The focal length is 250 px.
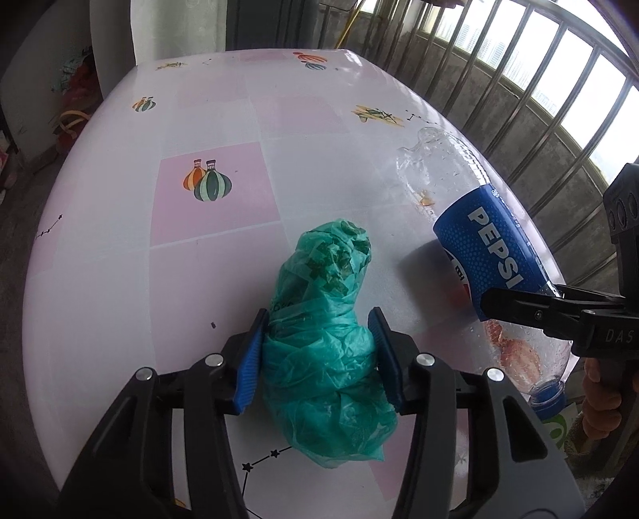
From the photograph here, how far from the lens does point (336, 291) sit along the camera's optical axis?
0.092 meters

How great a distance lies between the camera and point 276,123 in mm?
225

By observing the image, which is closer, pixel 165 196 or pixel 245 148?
pixel 165 196

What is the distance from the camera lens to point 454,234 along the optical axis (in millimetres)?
141

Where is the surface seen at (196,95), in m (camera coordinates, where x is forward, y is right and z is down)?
(0.244, -0.165, -0.210)

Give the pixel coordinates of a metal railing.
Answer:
(525, 98)

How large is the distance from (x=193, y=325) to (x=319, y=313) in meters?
0.078

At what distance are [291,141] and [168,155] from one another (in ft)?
0.385

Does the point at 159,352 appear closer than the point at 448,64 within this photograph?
Yes

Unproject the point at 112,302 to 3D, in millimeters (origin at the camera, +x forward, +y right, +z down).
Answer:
(110, -131, 31)

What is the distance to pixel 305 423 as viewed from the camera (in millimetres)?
70

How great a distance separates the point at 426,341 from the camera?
140 millimetres

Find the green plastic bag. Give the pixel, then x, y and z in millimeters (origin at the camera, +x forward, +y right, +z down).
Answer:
(324, 343), at (82, 1, 32)

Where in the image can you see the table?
(100,280)

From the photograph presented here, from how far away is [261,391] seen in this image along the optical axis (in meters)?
0.108

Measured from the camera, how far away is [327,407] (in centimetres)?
7.3

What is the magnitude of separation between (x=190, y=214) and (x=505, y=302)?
8.20 inches

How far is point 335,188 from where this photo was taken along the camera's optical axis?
0.624 ft

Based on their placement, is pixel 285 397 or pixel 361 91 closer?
pixel 285 397

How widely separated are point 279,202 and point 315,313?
0.349 ft
